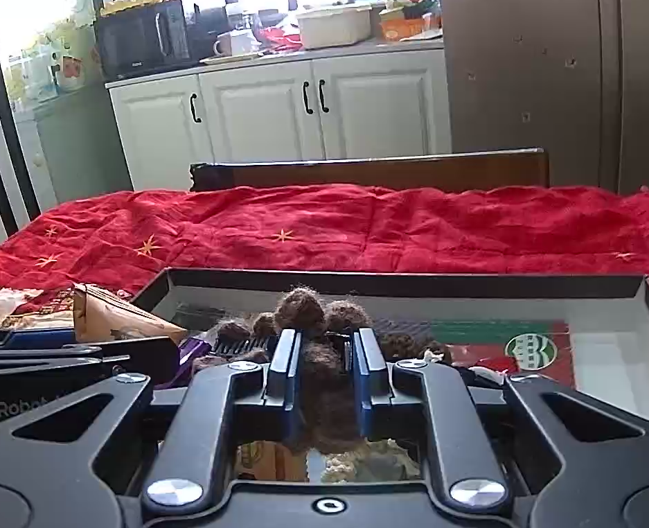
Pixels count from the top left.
nearer the camera? the surface at (461,284) or the surface at (507,106)
=> The surface at (461,284).
Is the surface at (460,215) at a shallower depth than the surface at (95,302)? Return a boolean.
=> False
depth of the surface at (593,37)
=> 1020 mm.
From this vantage point, how far off is the surface at (530,411)?
=> 76 mm.
Does the surface at (15,170) sit beyond the 2900 mm mark from the camera? Return a boolean.
=> False
Give an estimate of the distance between the surface at (15,170) and the surface at (530,411).
=> 1971 mm.
How far are the surface at (461,284) and the surface at (593,37) from each other?
=> 1061 mm.
